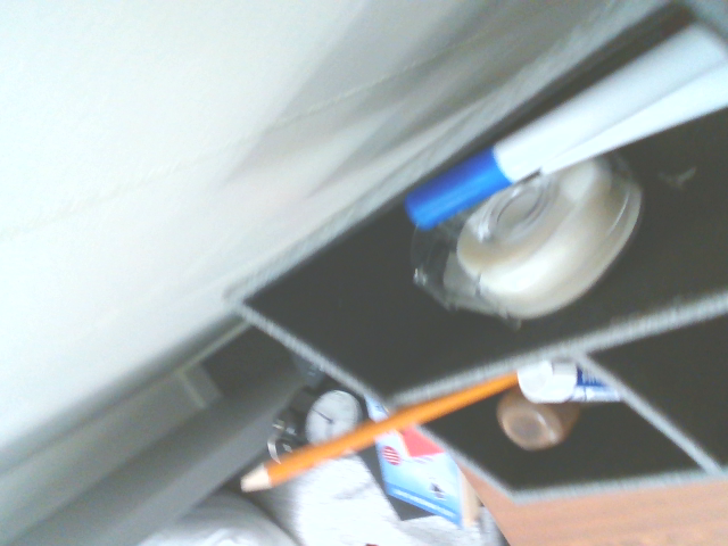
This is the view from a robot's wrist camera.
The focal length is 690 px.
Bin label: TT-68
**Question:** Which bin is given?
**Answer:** TT-68

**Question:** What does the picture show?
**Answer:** A blurry, tilted view of a dark compartmented organizer holding a marker, a roll of tape in a clear dispenser and a pencil, with a watch and a small box nearby.

**Question:** distance from camera to the spot at [155, 411]? Give it in inches. Reply in plain English.
**Answer:** Looks like 68.4 in.

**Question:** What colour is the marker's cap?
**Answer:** Bright blue

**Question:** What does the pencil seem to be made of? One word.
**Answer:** Wood

**Question:** In this photo, does the holder at [375, 358] lie less than 20 in from the point the shot was taken from? True or false?
**Answer:** True

**Question:** Camera distance of the orange pencil at [375, 430]? Give it in inches. Reply in plain English.
**Answer:** 9.7 in.

